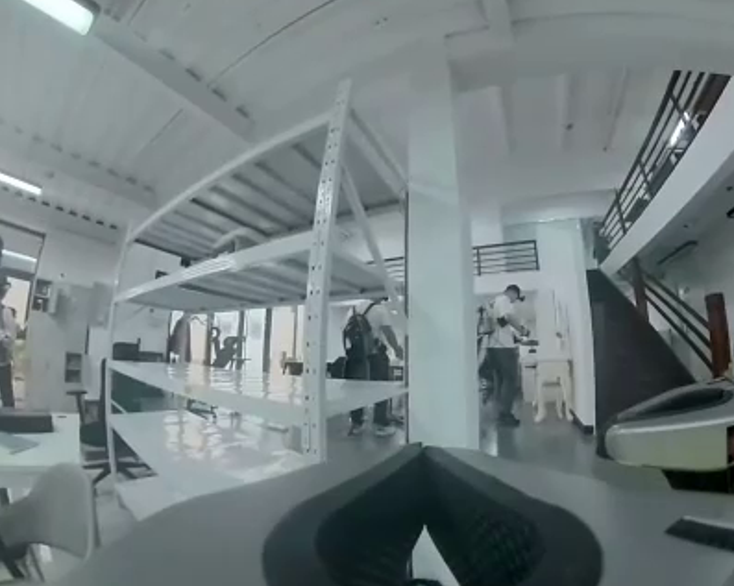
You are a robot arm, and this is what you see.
[request] depth from camera for point x=413, y=248
Options: 6.3ft | 3.5ft | 11.4ft
[reply] 3.5ft
[request] What's the depth of point x=538, y=220 in this frame?
Options: 6.2ft | 34.3ft | 19.4ft | 11.0ft
[reply] 19.4ft
[request] Does point x=411, y=141 lie beyond 2ft of the camera?
Options: Yes | No
[reply] Yes
